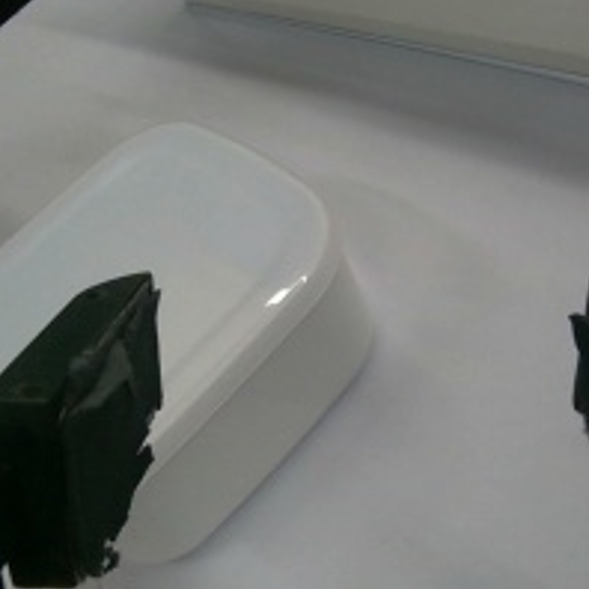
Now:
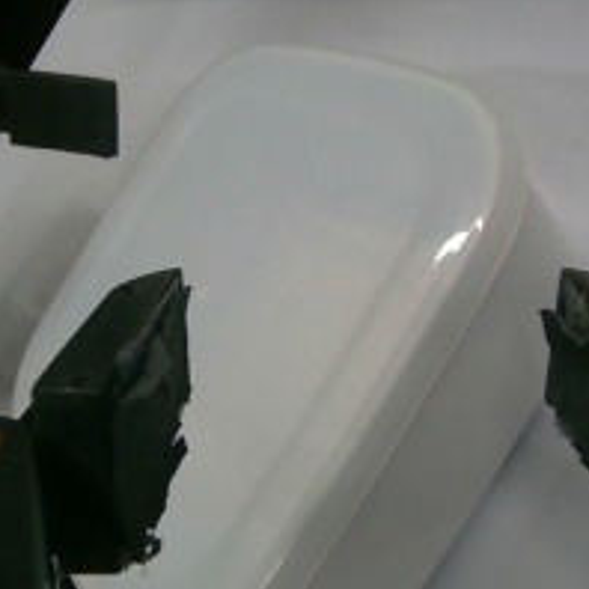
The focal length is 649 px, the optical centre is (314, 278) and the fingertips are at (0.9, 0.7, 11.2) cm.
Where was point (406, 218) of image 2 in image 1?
[259, 267]
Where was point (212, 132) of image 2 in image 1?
[138, 177]
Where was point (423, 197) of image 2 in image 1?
[273, 256]
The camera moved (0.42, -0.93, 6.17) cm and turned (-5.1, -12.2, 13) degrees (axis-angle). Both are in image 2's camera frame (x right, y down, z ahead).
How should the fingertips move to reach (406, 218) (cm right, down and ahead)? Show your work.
Match in image 1: (259, 267)
Lens distortion: small
Without the rotation = (259, 267) rotated by (5.1, 12.2, -13) degrees = (389, 206)
Shift in x = 389 - 406 = -17 px
Pixels from centre = 389 - 314 = 75 px
Depth = (focal length * move right - pixels from centre * move ahead) / shift = (649 * 0.42 - 75 * 6.17) / (-17) = (272.58 - 462.75) / (-17) = -190.17 / (-17) = 11.2 cm
Right of the camera = (x - centre x) * depth / focal length = (406 - 314) * 11.2 / 649 = 1.6 cm
Down from the camera = (y - centre y) * depth / focal length = (218 - 278) * 11.2 / 649 = -1.0 cm
From the fingertips = (right, down, depth) - fingertips = (1.6, -1.0, 11.2) - (0.9, 0.7, 11.2) = (0.7, -1.7, 0.0) cm
Would closing now pinch that exact spot? maybe
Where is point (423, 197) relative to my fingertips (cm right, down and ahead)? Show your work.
Match in image 1: (273, 256)
Lens distortion: small
Without the rotation = (273, 256) rotated by (5.1, 12.2, -13) degrees = (400, 192)
Shift in x = 400 - 423 = -23 px
Pixels from centre = 400 - 314 = 86 px
Depth = (focal length * move right - pixels from centre * move ahead) / shift = (649 * 0.42 - 86 * 6.17) / (-23) = (272.58 - 530.62) / (-23) = -258.04 / (-23) = 11.2 cm
Right of the camera = (x - centre x) * depth / focal length = (423 - 314) * 11.2 / 649 = 1.9 cm
Down from the camera = (y - centre y) * depth / focal length = (197 - 278) * 11.2 / 649 = -1.4 cm
From the fingertips = (right, down, depth) - fingertips = (1.9, -1.4, 11.2) - (0.9, 0.7, 11.2) = (1.0, -2.1, 0.0) cm
Would closing now pinch that exact spot? no
